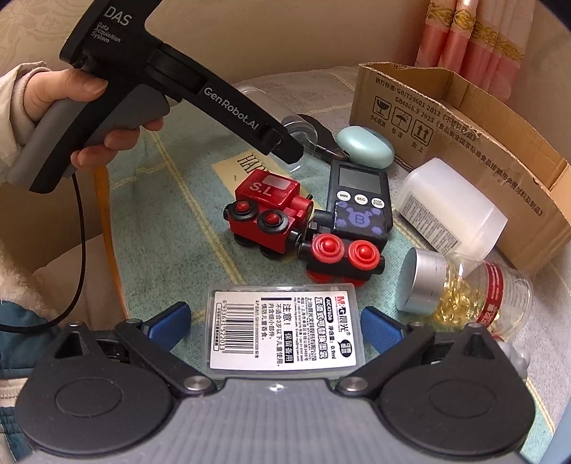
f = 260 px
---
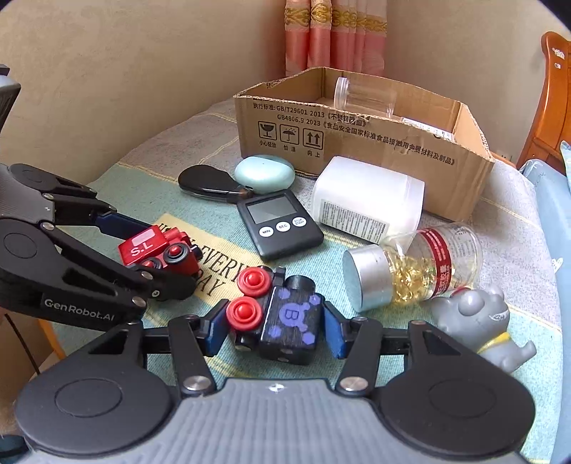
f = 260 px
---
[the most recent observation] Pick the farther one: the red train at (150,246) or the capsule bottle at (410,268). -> The red train
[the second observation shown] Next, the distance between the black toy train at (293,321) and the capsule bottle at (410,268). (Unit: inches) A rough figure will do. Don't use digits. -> Three inches
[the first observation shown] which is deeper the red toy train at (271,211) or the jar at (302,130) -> The jar
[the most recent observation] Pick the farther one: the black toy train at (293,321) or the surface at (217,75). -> The surface at (217,75)
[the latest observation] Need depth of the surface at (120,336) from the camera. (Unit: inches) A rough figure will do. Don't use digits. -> Three inches
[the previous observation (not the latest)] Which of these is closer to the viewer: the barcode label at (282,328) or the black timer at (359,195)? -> The barcode label
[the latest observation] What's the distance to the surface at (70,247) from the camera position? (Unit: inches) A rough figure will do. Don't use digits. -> Four inches
